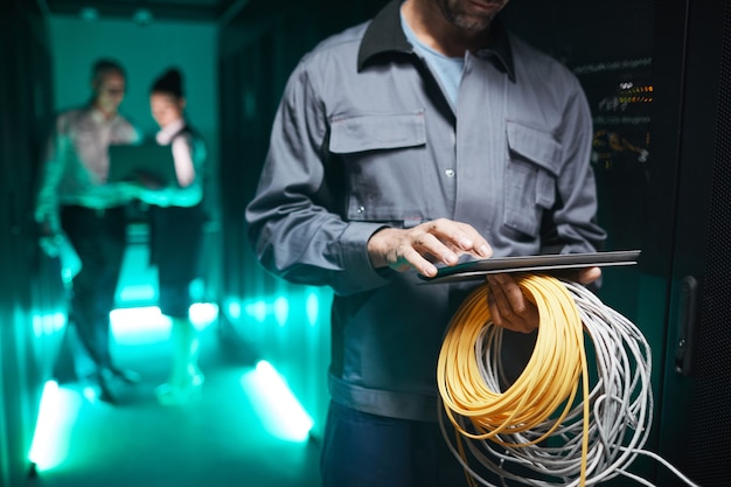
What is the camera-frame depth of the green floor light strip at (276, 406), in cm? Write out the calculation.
Edges: (251, 370), (302, 442)
Actual size across the line of sight ≈ 36.0 cm
Apparent size = √((302 - 251)² + (442 - 370)²) = 88 px
Focal length ≈ 660 px
Distance = focal length · actual size / apparent size = 660 · 36.0 / 88 = 270.0 cm
